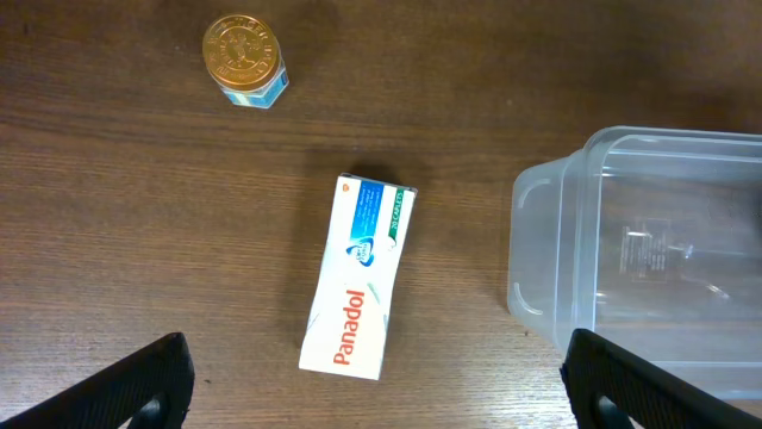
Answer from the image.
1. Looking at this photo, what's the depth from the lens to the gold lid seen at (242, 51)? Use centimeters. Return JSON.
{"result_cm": 20.5}
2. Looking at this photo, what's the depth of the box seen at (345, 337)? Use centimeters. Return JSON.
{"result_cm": 23.4}
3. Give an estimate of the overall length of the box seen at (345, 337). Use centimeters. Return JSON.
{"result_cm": 11.9}
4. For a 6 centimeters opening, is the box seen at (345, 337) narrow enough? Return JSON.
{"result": true}
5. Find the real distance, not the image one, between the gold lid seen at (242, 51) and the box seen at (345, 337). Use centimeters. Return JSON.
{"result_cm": 17.2}
